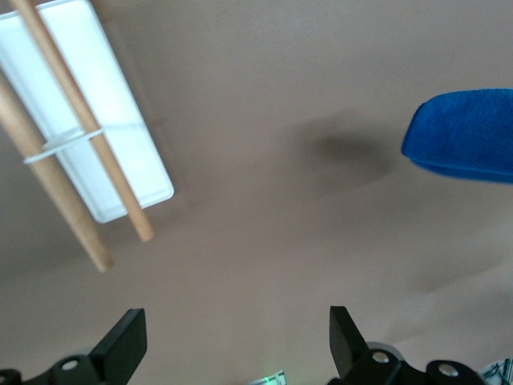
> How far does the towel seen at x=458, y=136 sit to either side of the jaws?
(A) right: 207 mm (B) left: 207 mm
(A) right: 207 mm
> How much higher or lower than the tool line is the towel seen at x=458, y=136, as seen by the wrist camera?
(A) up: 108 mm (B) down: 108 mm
(A) up: 108 mm
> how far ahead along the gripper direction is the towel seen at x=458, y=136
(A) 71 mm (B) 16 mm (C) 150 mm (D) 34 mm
(C) 150 mm
